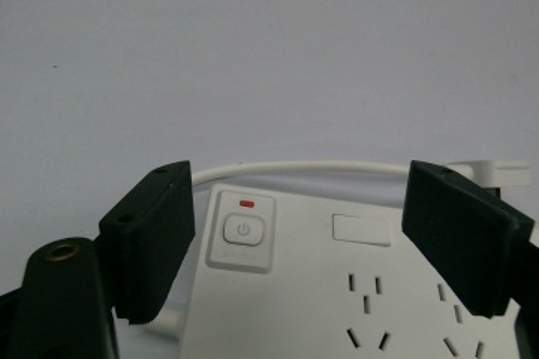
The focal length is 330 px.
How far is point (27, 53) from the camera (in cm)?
21.7
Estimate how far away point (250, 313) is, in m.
0.13
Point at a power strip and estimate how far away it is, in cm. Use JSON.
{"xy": [319, 287], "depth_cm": 14.4}
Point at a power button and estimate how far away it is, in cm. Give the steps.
Position in the image: (244, 228)
Endpoints: (225, 227), (262, 232)
Size in the image = √((262 - 225)² + (232 - 227)²) = 37 px
Real size ≈ 1.7 cm
Depth = focal length · real size / size in the image = 330 · 1.7 / 37 = 15.2 cm
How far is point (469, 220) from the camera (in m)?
0.08
